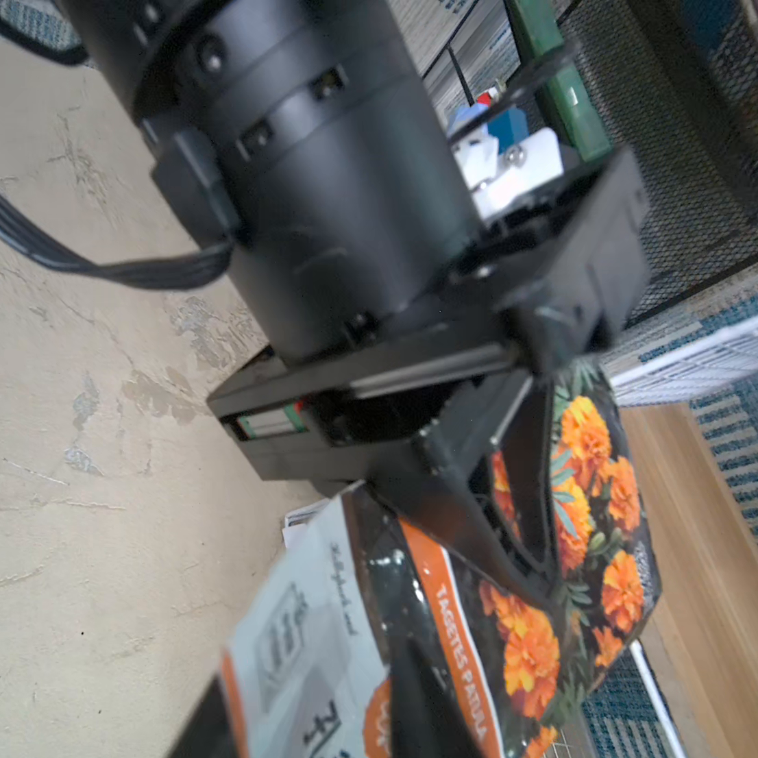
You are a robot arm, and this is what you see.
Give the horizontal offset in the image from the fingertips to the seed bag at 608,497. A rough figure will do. 9 centimetres right
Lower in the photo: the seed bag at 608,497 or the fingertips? the fingertips
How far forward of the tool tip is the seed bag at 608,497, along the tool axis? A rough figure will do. 7 centimetres
